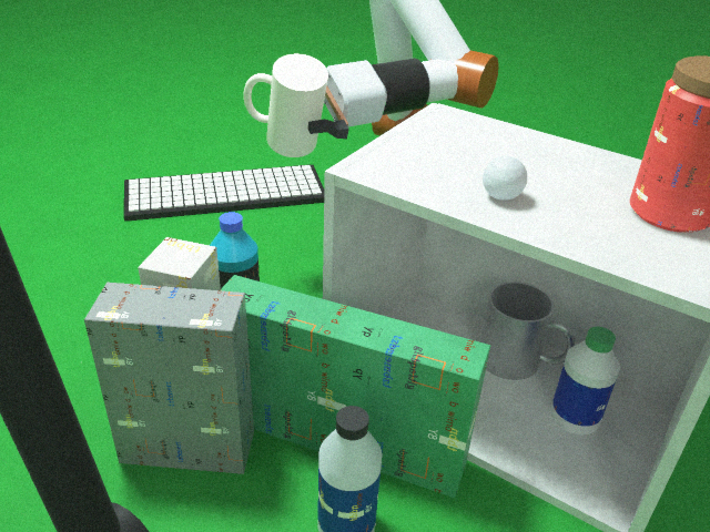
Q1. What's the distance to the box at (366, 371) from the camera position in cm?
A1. 69.8

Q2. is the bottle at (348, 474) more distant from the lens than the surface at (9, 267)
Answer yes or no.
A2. yes

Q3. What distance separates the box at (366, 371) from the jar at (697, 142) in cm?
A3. 36.7

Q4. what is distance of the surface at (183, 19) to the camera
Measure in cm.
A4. 214.5

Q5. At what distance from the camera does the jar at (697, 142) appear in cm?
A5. 58.6

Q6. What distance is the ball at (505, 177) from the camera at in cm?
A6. 64.7

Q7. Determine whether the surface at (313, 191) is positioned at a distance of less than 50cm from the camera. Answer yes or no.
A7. no

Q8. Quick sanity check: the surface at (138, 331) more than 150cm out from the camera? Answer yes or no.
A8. no

